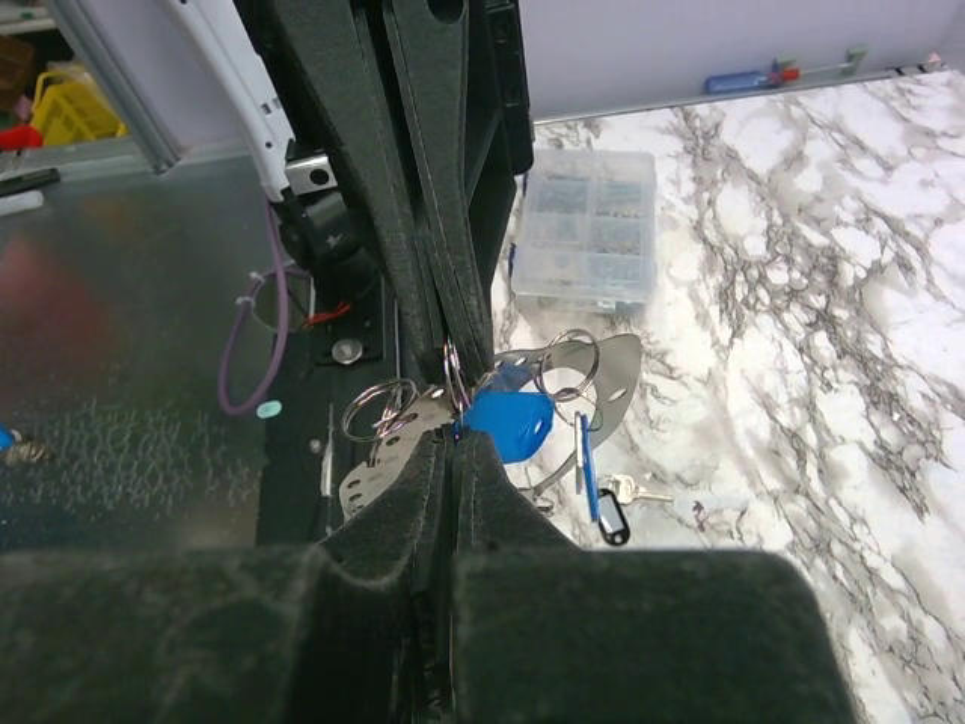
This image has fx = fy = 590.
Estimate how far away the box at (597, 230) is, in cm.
59.5
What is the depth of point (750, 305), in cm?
57.9
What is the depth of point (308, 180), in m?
0.189
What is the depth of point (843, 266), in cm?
59.6
